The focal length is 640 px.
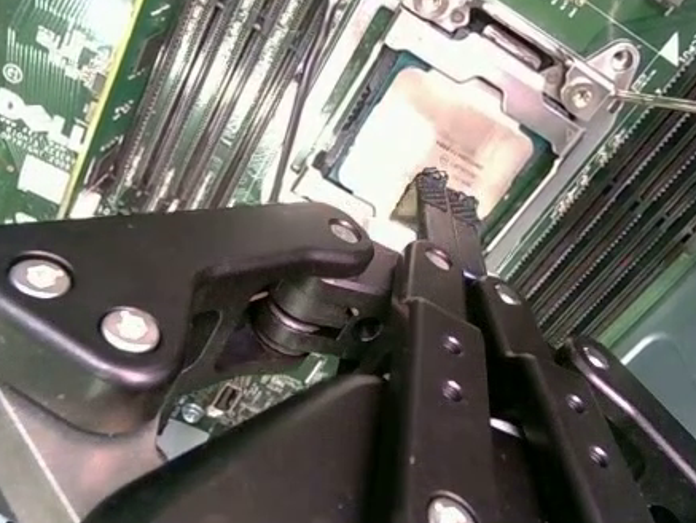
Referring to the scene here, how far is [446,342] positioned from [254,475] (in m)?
0.04

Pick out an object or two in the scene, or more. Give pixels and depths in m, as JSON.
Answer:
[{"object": "cpu", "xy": [437, 134], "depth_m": 0.168}, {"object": "metal-framed socket", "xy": [427, 0], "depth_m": 0.153}]

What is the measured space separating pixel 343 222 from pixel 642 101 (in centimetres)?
8.5

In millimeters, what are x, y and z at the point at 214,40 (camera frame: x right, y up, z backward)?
(-34, 57, -164)

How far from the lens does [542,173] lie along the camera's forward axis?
0.579 feet

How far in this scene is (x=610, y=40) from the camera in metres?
0.16

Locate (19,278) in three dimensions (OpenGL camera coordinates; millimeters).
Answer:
(-35, -2, -70)

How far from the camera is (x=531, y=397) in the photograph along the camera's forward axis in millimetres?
93

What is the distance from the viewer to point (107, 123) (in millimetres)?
155

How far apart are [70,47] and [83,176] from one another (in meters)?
0.04

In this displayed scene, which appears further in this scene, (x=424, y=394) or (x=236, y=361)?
(x=236, y=361)

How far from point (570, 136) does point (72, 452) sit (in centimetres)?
14.2

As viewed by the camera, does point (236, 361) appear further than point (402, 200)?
No

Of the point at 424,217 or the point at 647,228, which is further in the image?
the point at 647,228

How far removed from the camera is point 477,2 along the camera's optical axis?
0.499ft

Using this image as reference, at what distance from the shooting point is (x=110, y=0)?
0.16 meters

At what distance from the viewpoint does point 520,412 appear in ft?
0.31

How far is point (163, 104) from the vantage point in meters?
0.17
